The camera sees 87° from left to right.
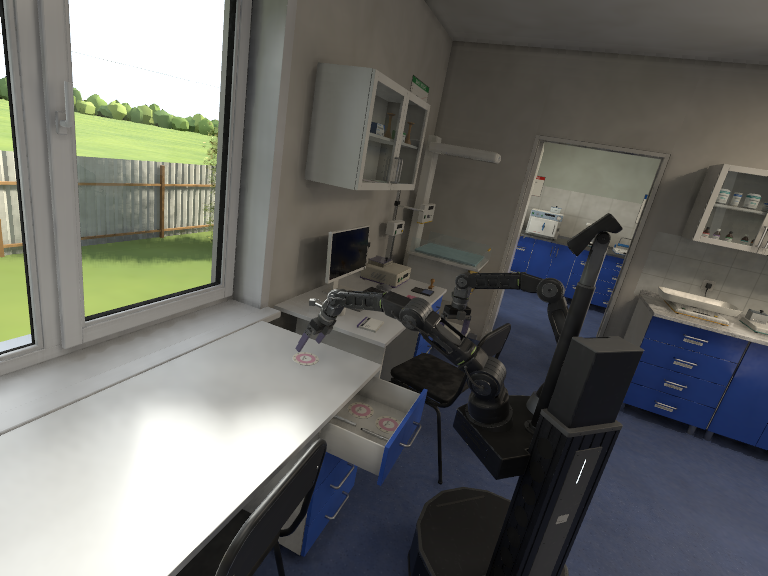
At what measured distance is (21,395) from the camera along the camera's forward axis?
1.205 meters

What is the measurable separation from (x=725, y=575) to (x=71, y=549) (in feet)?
8.801

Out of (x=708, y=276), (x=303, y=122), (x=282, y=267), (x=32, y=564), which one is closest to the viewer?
(x=32, y=564)

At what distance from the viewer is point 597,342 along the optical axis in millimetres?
1153

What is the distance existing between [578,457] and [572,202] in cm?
596.1

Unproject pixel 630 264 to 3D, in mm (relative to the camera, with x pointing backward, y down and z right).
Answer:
(-3516, -203, 2131)

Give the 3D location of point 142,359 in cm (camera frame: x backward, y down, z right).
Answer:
(-149.0, 26.2, -88.5)

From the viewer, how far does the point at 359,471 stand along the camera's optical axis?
7.147 ft

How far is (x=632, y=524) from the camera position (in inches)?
85.15

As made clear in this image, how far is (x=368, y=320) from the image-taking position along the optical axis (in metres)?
2.191

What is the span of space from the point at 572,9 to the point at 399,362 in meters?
2.569

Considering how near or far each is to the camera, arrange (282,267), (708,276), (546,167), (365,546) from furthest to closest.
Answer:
(546,167) > (708,276) > (282,267) > (365,546)

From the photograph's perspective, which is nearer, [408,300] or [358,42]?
[408,300]

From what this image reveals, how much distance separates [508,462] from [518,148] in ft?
10.256

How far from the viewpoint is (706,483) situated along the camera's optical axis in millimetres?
2608

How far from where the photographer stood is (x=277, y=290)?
2211 mm

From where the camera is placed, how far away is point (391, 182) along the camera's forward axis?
240.9 cm

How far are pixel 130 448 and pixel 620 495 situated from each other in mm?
2534

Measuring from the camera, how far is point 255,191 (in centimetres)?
195.6

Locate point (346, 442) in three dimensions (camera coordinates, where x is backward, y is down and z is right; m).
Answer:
(-1.400, 0.532, -0.129)

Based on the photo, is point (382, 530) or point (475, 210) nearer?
point (382, 530)

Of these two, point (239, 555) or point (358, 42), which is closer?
point (239, 555)

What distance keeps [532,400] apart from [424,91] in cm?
277.4
